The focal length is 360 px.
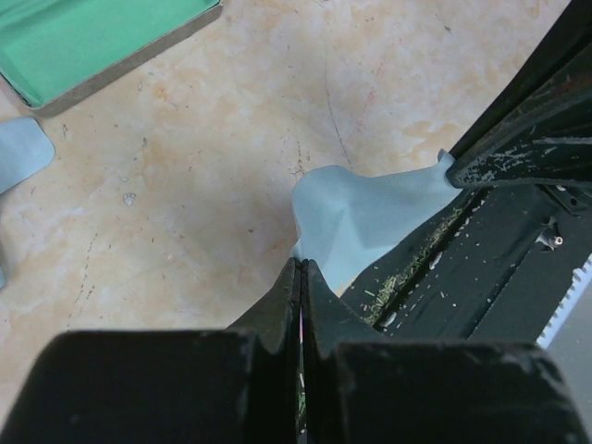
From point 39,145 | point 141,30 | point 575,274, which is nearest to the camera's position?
point 39,145

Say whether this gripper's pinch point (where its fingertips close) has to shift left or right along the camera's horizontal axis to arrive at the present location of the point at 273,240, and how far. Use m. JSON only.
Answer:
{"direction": "left", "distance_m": 0.022}

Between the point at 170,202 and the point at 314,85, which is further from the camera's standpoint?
the point at 314,85

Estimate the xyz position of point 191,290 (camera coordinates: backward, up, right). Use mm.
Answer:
(-259, -49, -79)

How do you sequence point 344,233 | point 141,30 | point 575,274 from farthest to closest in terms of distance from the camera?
1. point 575,274
2. point 141,30
3. point 344,233

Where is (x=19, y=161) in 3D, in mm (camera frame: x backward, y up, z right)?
(-240, 41, -188)

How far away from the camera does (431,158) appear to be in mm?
313

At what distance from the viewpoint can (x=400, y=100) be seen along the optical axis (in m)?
0.314

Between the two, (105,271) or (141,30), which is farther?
(141,30)

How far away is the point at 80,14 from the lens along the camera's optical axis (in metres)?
0.261

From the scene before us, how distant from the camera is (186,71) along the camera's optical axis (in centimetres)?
27.6

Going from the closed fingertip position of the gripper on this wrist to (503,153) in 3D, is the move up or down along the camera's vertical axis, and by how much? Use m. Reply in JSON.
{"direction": "up", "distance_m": 0.044}

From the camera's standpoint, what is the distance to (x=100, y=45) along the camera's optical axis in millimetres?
262

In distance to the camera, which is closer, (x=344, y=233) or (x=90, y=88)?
(x=344, y=233)

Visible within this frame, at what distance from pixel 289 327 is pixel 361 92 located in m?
0.267

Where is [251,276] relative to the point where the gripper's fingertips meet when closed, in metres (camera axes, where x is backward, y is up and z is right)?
(-0.120, -0.021, -0.038)

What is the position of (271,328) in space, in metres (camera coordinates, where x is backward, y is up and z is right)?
(-0.081, -0.024, -0.007)

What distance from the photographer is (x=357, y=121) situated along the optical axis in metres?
0.303

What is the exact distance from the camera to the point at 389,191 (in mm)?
158

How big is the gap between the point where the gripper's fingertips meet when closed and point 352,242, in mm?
27

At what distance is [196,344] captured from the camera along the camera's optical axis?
3.4cm

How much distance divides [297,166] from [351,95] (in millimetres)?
80

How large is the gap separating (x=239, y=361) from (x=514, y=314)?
34.0 centimetres

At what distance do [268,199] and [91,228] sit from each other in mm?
127

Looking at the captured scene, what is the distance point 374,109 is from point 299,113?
66 mm

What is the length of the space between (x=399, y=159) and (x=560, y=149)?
7.47 inches

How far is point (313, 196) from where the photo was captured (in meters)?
0.157
